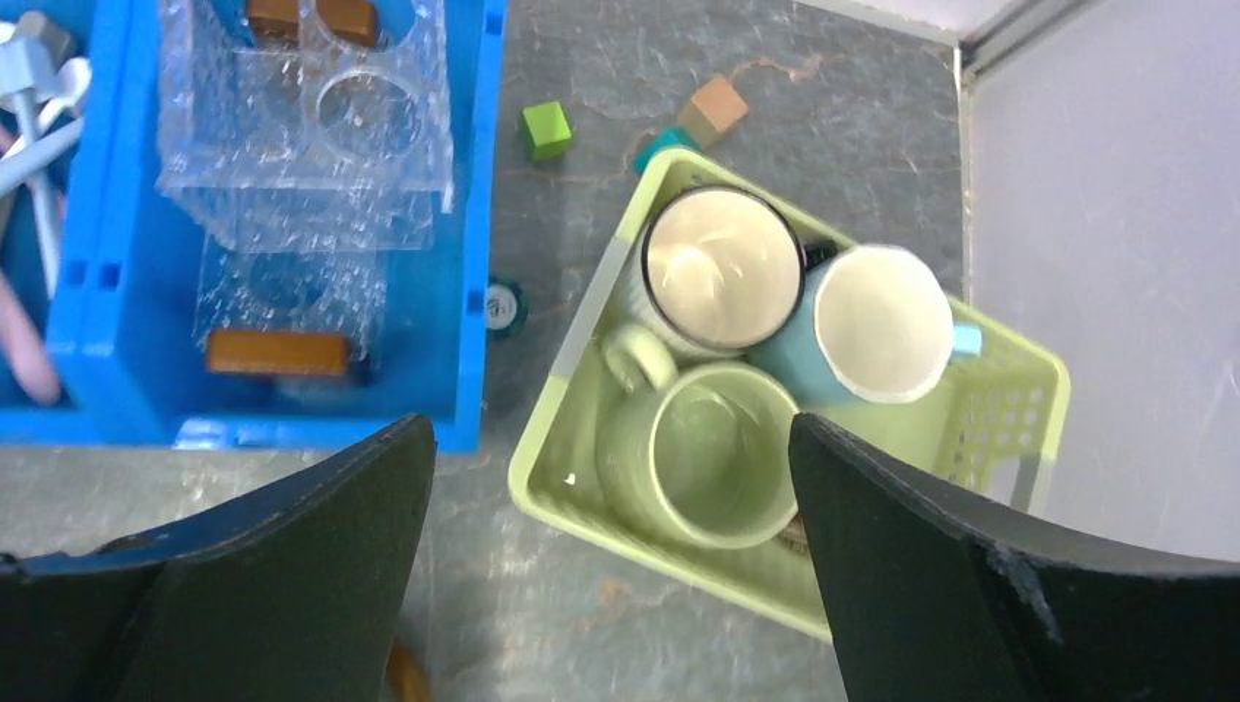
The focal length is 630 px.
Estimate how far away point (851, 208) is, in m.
0.465
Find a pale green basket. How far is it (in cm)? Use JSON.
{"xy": [983, 424], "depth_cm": 42.3}
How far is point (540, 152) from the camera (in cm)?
39.8
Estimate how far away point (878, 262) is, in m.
0.329
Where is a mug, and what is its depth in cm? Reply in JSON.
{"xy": [867, 342], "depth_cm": 32.1}
